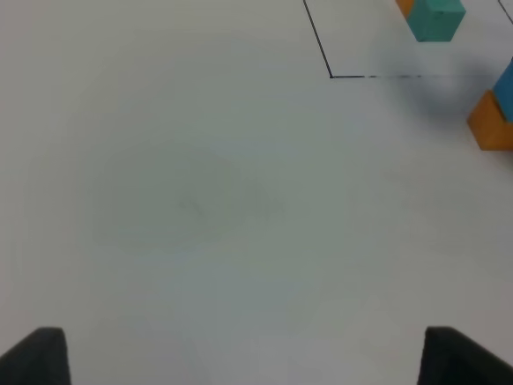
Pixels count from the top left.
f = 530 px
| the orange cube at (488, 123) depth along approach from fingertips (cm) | 37.3 |
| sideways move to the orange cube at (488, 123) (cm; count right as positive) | 22.5 |
